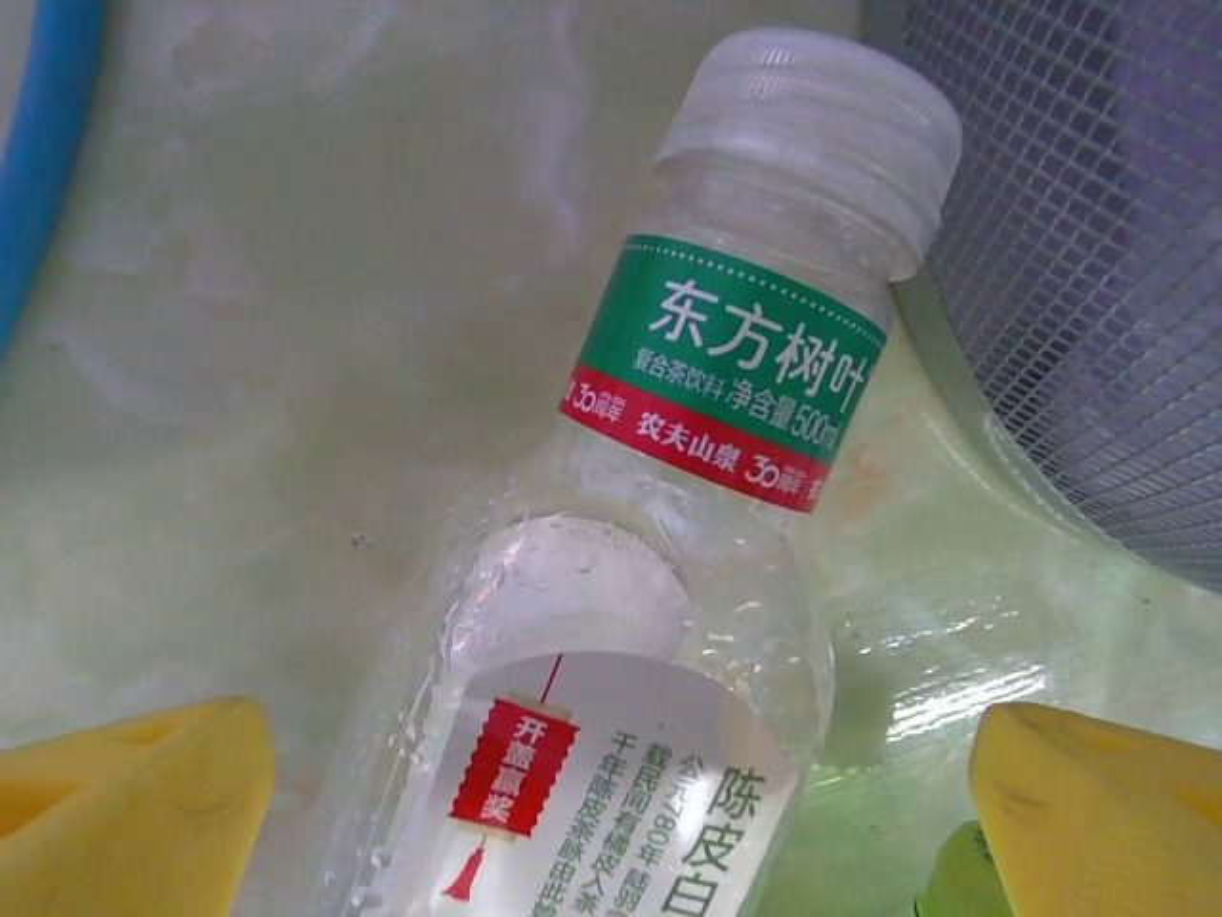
x, y, z in centimeters of the red label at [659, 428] relative to the camera (x right, y down, z forward)? -> (0.6, -0.4, 9.5)
Where in 3D space is the blue tube, relative to the camera? Use the camera axes x right, y down, z forward and give the answer in centimeters. -> (-8.4, -6.5, 11.5)
Relative to the camera, where is the white-capped bottle? Axes are x right, y down, z forward; units are centimeters. -> (-0.2, 3.1, 8.9)
